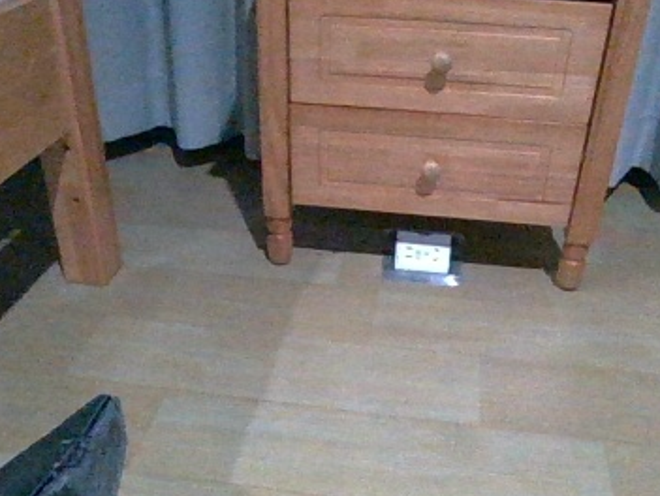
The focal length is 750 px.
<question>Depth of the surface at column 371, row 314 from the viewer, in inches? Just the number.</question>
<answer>40.2</answer>
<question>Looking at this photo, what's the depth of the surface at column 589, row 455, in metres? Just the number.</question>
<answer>0.783</answer>
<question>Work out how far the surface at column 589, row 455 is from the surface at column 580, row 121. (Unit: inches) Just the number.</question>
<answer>15.3</answer>
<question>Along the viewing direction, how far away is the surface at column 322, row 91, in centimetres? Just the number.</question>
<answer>92.9</answer>
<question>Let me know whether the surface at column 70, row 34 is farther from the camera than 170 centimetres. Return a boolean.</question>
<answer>False</answer>
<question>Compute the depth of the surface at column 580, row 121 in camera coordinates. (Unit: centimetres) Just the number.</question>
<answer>88.9</answer>
